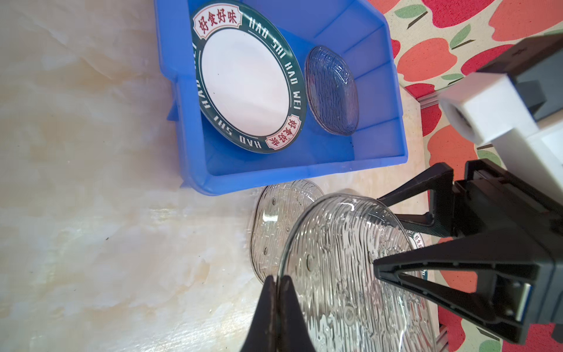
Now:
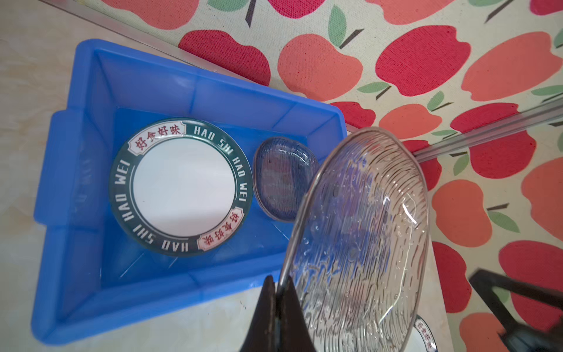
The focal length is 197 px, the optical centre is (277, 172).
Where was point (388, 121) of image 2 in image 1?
[409, 58]
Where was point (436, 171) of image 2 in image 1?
[435, 117]
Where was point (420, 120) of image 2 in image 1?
[437, 59]
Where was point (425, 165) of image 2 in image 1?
[426, 112]
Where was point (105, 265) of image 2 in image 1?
hidden
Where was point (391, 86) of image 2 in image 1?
[428, 12]
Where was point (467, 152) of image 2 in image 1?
hidden
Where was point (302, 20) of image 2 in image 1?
out of view
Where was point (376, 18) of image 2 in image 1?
out of view
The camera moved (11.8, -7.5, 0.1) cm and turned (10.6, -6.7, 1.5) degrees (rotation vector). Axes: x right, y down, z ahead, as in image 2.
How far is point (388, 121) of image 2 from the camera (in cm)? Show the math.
Match in image 1: (409, 58)
Lens distortion: small, but non-square pixels can throw off triangulation
Depth ≈ 56.7 cm
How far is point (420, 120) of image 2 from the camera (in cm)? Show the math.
Match in image 1: (437, 59)
Lens distortion: small, but non-square pixels can throw off triangulation
Depth ≈ 56.2 cm
